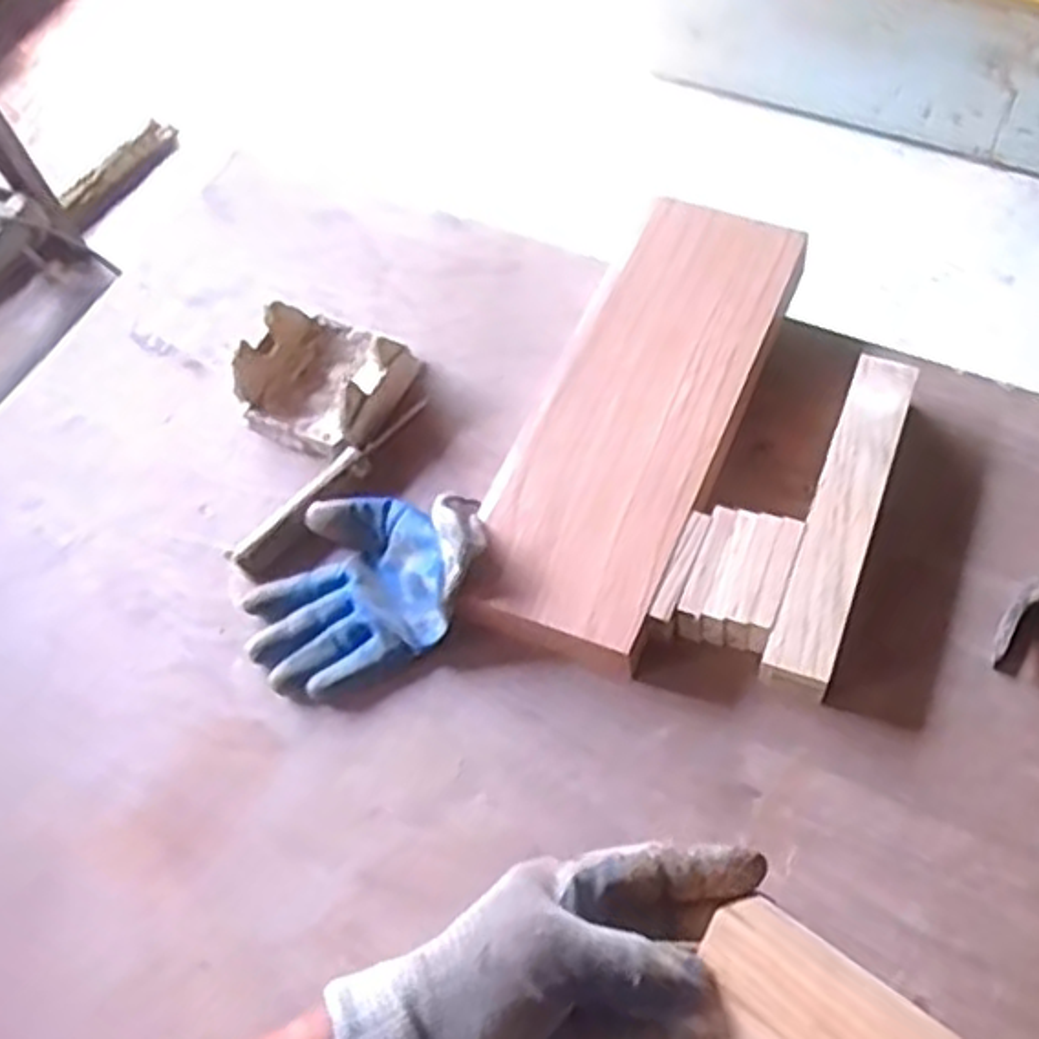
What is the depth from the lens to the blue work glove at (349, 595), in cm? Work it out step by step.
Edges: (246, 642), (488, 541)
Physical size across the view ≈ 18.0 cm
Size in the image = √((488 − 246)² + (642 − 541)²) = 262 px
Focal length ≈ 1030 px
Distance from the camera = focal length × physical size / size in the image = 1030 × 18.0 / 262 = 70.8 cm
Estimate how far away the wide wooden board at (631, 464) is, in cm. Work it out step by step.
Edges: (724, 214), (530, 644)
Physical size across the view ≈ 34.4 cm
Size in the image = √((724 − 530)² + (644 − 214)²) = 472 px
Distance from the camera = focal length × physical size / size in the image = 1030 × 34.4 / 472 = 75.1 cm
